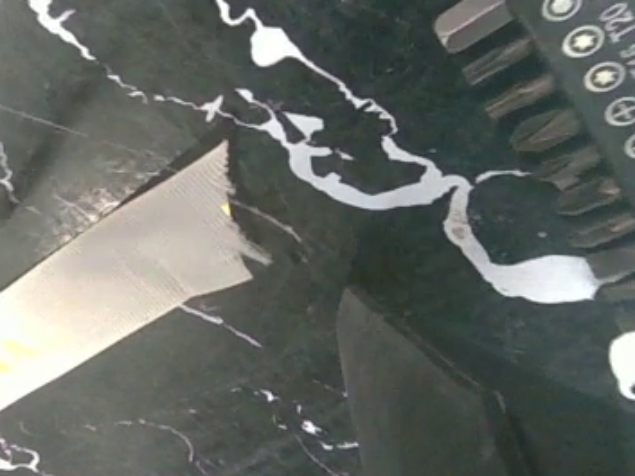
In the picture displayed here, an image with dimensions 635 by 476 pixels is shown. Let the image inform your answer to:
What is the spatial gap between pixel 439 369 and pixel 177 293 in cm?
7.2

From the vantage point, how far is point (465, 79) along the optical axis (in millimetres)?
133

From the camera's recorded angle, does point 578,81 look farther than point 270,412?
No

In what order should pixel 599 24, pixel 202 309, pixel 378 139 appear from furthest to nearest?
pixel 202 309 → pixel 378 139 → pixel 599 24

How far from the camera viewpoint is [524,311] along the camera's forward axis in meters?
0.161

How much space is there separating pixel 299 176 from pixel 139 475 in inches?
3.92

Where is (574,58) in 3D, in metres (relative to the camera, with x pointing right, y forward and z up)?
(0.036, 0.121, 0.026)

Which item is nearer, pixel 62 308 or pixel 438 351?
pixel 438 351

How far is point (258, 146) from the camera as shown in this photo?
13.9cm

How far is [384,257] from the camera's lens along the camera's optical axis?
0.154 m

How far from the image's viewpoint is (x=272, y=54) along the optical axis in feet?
0.421

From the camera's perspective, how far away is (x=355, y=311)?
0.456ft

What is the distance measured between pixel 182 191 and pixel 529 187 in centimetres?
6.1

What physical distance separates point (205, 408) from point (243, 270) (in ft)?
0.140

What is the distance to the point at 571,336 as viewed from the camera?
6.49 inches

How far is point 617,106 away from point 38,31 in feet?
0.302

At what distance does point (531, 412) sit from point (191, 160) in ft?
0.247

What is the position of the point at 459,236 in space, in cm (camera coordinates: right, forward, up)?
(2.5, 15.1, 0.1)

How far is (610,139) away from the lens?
0.431ft

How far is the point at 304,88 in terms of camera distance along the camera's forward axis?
132 millimetres

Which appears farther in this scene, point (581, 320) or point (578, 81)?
point (581, 320)

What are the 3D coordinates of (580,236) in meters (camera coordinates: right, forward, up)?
(0.045, 0.148, 0.001)

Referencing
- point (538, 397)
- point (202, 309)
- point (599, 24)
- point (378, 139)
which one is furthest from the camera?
point (202, 309)
